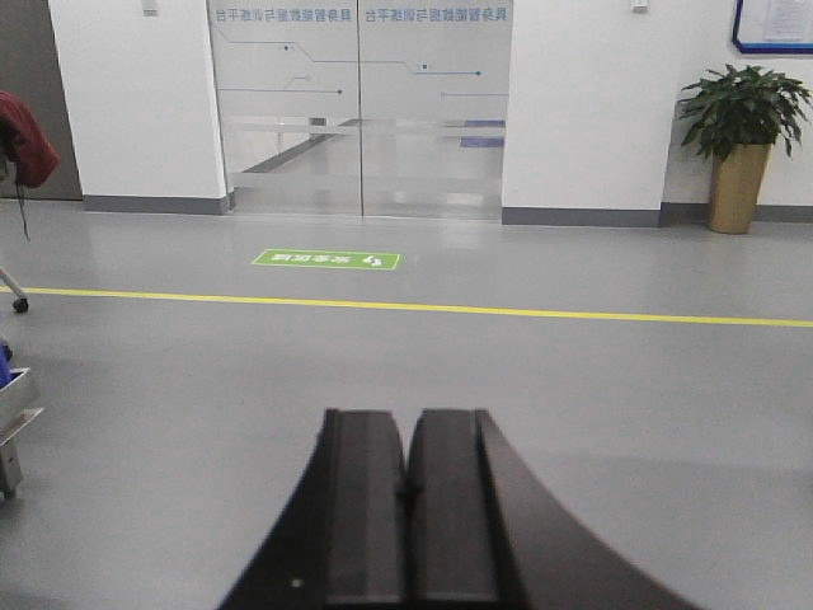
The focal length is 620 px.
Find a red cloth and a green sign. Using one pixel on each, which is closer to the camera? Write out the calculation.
Red cloth: pixel (27, 137), depth ≈ 218.6 cm
Green sign: pixel (328, 258), depth ≈ 326.9 cm
Depths: 218.6 < 326.9
Answer: red cloth
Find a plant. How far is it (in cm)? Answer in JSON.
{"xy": [739, 107], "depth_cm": 341.4}
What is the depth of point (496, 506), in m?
0.097
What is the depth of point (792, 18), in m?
3.602
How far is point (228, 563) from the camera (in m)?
1.315
